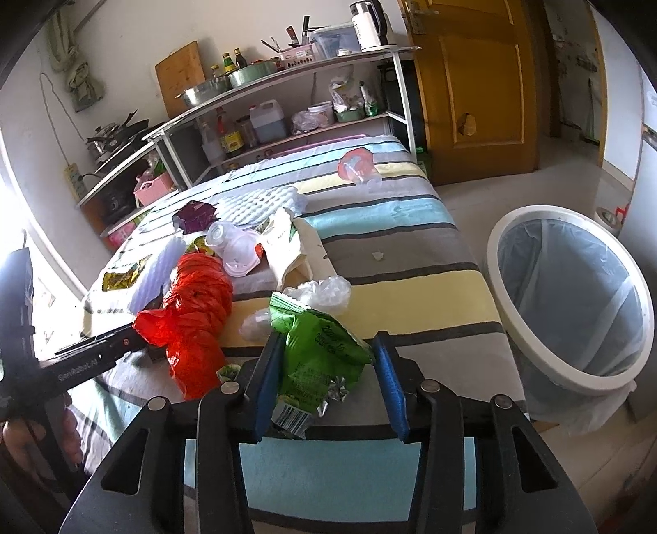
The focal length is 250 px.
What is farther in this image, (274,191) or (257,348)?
(274,191)

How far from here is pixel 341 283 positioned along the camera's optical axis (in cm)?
14.2

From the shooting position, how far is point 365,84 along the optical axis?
104.4cm

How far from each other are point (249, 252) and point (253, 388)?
15.6 centimetres

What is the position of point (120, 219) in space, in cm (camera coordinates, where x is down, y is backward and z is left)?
(-31.9, -103.1, 114.8)

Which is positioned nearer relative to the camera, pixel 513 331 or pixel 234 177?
pixel 513 331

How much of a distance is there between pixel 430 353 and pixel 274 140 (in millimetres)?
1285

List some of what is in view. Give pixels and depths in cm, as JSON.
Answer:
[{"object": "crinkled green foil snack bag", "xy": [318, 357], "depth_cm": 10.4}]

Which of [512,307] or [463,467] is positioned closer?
[463,467]

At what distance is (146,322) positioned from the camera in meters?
0.118

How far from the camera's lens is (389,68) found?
3.121 feet

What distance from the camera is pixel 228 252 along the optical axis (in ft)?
0.692

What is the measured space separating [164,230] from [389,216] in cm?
37.3

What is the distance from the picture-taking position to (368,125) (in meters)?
1.143

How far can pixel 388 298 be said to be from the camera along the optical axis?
15.9 cm

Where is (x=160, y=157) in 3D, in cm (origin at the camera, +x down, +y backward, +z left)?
(-51.0, -82.0, 71.1)

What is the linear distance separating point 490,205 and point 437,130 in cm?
43.4

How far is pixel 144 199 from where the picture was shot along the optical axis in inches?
36.80
